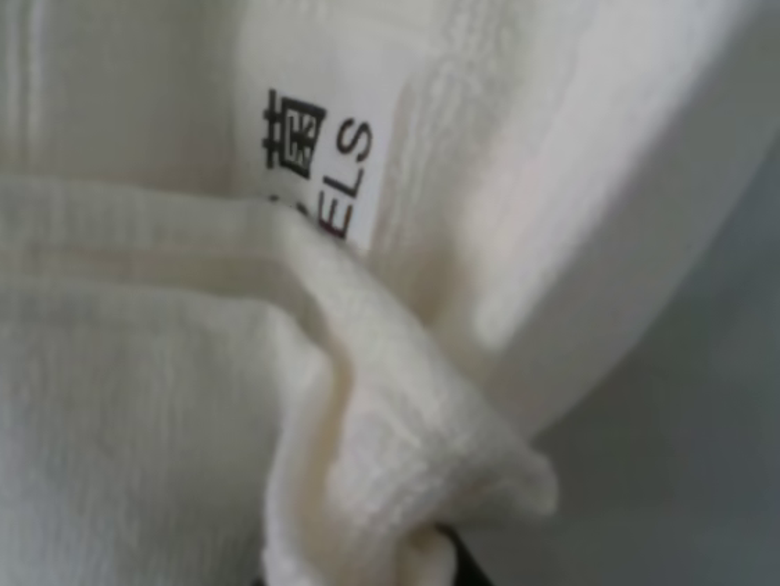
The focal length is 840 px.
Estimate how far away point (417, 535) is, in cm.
10.4
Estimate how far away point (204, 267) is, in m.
0.113
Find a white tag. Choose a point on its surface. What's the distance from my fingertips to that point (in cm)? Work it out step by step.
Where the fingertips would meet: at (356, 529), depth ≈ 12.0 cm
White tag: at (322, 77), depth ≈ 10.5 cm
Ahead = object depth − fingertip depth = 10.5 − 12.0 = -1.5 cm
Right of the fingertips ≈ -0.4 cm
Down from the fingertips ≈ -6.0 cm
Total distance = √(ahead² + right² + down²) = √((-1.5)² + (-0.4)² + (-6.0)²) = 6.2 cm
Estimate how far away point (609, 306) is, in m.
0.107
